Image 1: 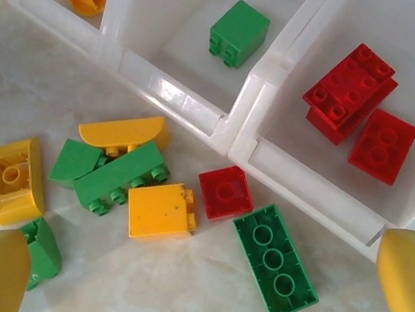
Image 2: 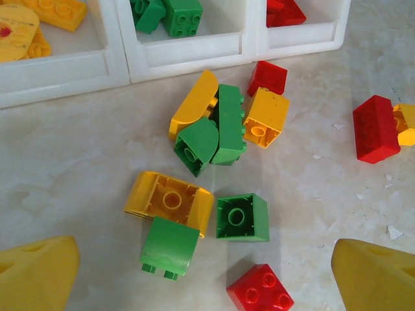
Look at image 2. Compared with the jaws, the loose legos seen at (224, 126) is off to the right.
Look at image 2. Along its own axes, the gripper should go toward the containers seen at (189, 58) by 1.4 centimetres to the left and 5.3 centimetres up.
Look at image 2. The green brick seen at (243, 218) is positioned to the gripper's right.
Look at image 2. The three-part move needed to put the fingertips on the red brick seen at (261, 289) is 3.8 centimetres to the right, 8.4 centimetres down and 4.6 centimetres forward.
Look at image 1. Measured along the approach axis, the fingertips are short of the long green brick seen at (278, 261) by 10.6 centimetres.
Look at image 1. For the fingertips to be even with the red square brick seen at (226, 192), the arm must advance 14.1 centimetres.
